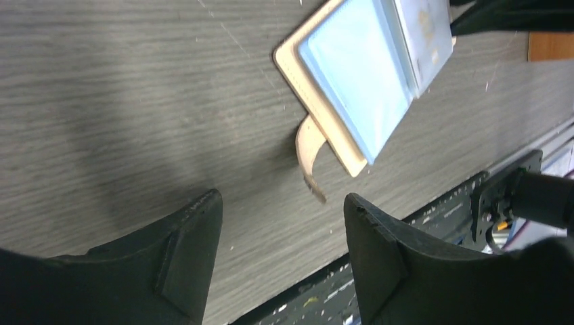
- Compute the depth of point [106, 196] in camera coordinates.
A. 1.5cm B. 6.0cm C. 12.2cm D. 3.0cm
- C
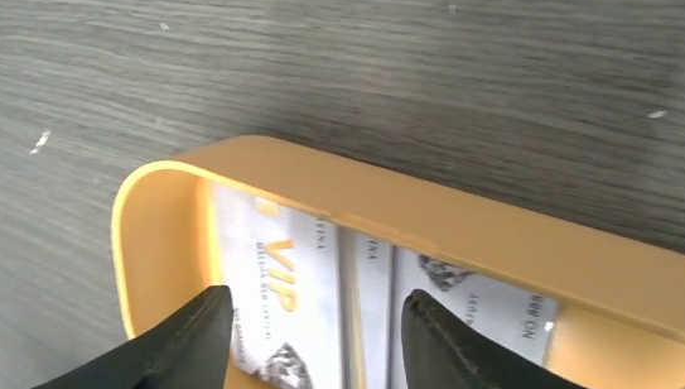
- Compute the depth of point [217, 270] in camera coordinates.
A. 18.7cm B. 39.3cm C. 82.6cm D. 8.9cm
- A
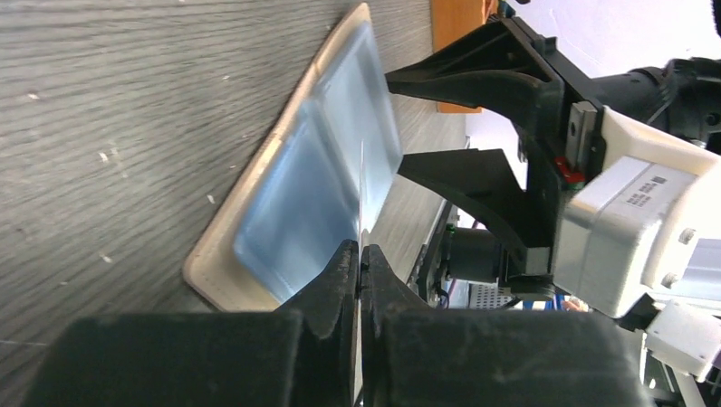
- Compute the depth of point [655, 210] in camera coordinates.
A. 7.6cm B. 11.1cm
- B
